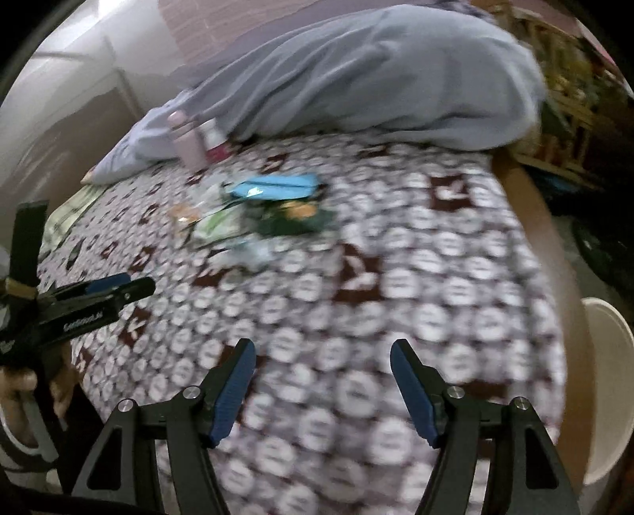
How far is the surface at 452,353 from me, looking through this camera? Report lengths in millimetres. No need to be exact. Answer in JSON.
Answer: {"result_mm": 141}
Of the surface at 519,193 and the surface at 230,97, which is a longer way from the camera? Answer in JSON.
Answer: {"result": "surface at 230,97"}
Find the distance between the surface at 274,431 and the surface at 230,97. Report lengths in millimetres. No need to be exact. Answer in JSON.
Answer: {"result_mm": 534}
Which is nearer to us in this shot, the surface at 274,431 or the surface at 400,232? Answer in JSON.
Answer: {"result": "surface at 274,431"}
